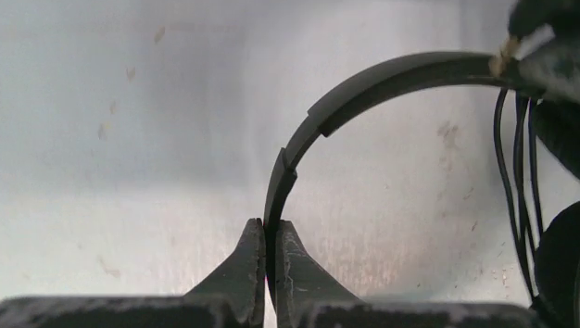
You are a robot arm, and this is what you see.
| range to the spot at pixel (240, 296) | 0.08 metres |
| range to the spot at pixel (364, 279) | 0.20 metres |
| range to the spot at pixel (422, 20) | 0.18 metres |
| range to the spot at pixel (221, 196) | 0.18 metres |
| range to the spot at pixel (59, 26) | 0.15 metres |
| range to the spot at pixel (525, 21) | 0.08 metres |
